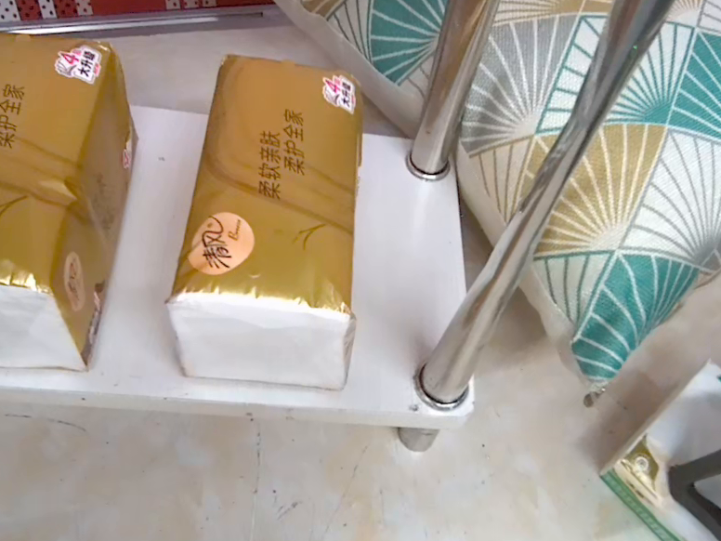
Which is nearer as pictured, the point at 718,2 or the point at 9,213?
the point at 9,213

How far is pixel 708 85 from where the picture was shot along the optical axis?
37.4 centimetres

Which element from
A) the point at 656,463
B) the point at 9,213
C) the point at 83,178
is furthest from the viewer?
the point at 656,463

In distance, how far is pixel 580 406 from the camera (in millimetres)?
423

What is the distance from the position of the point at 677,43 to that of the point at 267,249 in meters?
0.27

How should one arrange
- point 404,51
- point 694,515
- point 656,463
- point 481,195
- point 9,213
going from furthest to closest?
point 404,51
point 481,195
point 656,463
point 694,515
point 9,213

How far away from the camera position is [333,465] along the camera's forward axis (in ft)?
1.23

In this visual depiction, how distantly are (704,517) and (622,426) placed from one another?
101 millimetres

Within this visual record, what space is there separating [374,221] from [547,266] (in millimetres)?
109

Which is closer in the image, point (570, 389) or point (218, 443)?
point (218, 443)

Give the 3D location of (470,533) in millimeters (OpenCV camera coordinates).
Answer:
(66, 148, 362)

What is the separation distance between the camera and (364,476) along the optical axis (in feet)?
1.22

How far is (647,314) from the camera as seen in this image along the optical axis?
33.5cm

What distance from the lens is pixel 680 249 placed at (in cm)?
34.4

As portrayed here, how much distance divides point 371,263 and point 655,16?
236 millimetres

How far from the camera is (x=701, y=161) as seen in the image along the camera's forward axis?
1.177 ft

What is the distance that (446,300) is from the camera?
37.4 centimetres

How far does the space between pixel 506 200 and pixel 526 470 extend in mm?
160

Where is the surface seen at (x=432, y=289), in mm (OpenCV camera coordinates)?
(44, 12, 377)

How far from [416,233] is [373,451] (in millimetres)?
131

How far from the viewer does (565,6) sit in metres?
0.38

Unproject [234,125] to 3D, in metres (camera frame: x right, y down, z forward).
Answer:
(-0.062, -0.066, 0.319)

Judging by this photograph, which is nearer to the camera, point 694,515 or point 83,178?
point 83,178
